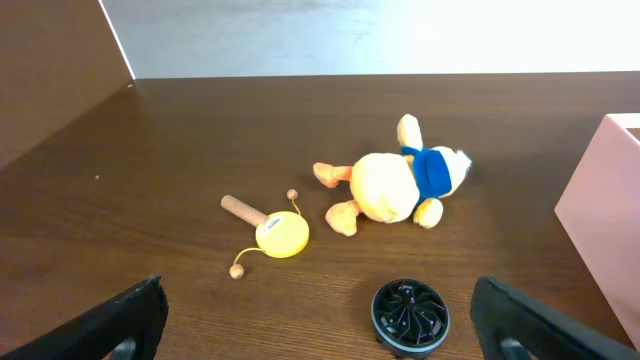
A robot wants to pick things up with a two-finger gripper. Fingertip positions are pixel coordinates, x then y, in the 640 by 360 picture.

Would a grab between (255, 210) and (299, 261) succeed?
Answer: No

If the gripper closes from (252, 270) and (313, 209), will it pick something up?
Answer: Yes

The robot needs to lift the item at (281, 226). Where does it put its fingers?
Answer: [[230, 237], [279, 208]]

